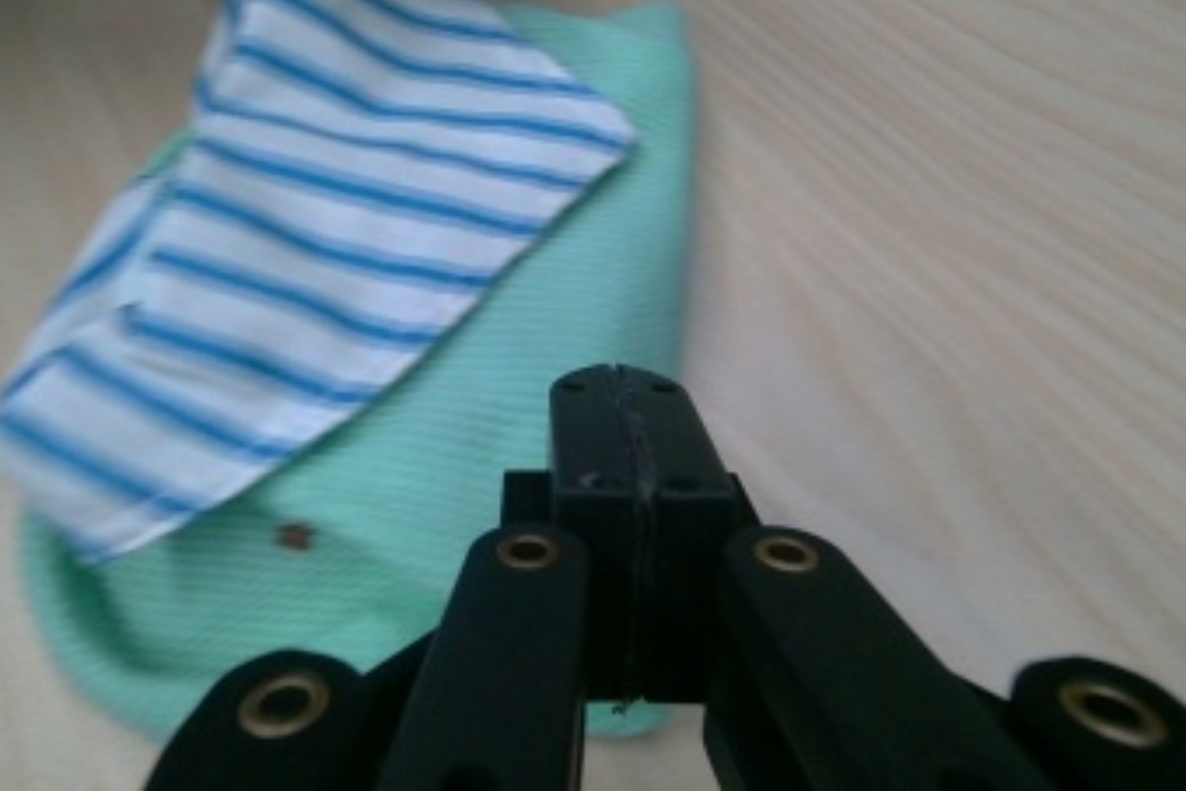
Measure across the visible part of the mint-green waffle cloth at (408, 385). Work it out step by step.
Actual size ~ 18.4 cm
Edges: (107, 705), (691, 87)
Apparent size = sqrt((691 - 107)**2 + (705 - 87)**2) = 850 px
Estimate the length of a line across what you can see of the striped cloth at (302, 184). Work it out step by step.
Actual size ~ 16.0 cm
Edges: (11, 477), (483, 4)
Apparent size = sqrt((483 - 11)**2 + (477 - 4)**2) = 668 px
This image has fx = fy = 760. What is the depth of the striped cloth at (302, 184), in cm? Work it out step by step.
Depth = focal length * actual size / apparent size = 760 * 16.0 / 668 = 18.2 cm
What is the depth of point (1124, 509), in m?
0.140
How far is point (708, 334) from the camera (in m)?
0.163
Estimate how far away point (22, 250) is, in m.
0.189
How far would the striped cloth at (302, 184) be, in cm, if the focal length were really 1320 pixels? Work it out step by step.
Depth = focal length * actual size / apparent size = 1320 * 16.0 / 668 = 31.6 cm
